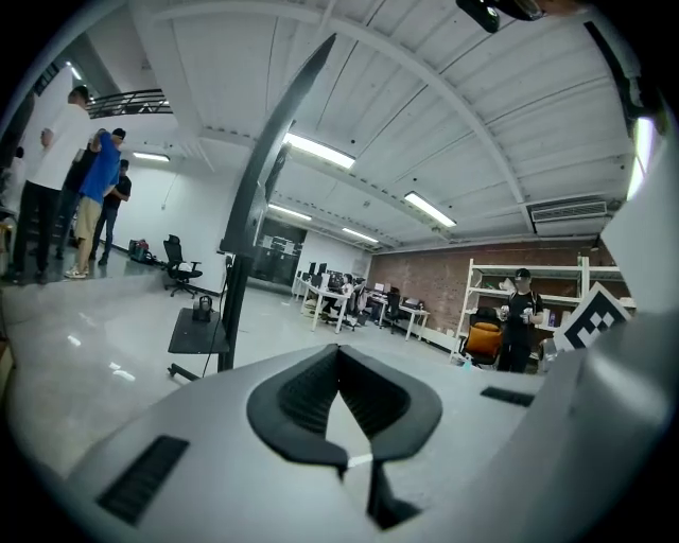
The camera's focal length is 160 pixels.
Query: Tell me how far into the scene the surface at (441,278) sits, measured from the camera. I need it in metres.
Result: That's 3.75 metres.
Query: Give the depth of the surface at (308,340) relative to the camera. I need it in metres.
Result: Around 2.35 metres.
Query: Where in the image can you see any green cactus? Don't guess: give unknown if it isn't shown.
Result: unknown
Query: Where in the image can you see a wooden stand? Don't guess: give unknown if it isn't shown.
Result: unknown
